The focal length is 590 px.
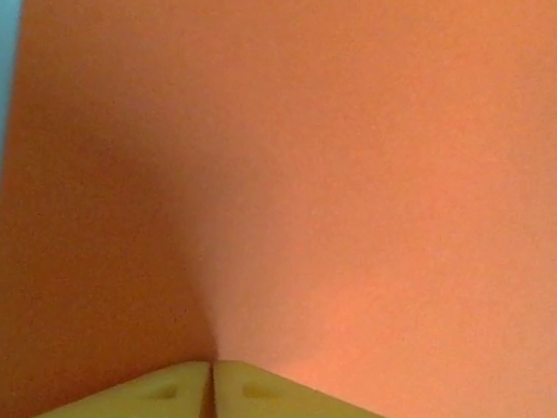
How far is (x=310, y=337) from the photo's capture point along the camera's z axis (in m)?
0.105

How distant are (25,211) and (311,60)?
43mm

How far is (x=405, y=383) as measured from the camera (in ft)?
0.431

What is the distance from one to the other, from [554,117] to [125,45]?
0.096 meters

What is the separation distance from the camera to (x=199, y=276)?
84 mm

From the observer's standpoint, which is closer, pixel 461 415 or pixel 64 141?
pixel 64 141

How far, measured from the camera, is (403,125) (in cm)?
9.8

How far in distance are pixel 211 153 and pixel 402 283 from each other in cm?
5.5

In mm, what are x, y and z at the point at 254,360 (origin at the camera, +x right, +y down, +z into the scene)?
(-4, 25, 99)

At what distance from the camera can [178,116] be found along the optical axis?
0.236ft

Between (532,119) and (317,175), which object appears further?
(532,119)

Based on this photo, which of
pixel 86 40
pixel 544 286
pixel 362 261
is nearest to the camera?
pixel 86 40

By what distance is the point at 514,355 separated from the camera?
0.521 ft

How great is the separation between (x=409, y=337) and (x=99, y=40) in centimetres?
9.0

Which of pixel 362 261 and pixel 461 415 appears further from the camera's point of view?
pixel 461 415

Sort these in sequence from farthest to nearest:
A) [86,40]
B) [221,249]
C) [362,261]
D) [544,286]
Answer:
[544,286] > [362,261] > [221,249] > [86,40]

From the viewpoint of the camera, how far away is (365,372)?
120mm

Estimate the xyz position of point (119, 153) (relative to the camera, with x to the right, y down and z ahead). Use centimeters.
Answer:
(-1.9, -0.7, 6.9)

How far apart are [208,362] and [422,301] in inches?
2.04

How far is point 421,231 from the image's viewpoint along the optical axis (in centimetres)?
11.3

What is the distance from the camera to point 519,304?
14.9 cm

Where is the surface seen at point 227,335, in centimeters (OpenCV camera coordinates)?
(-0.8, 2.0, 9.2)

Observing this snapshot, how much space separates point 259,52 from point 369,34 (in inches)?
0.77
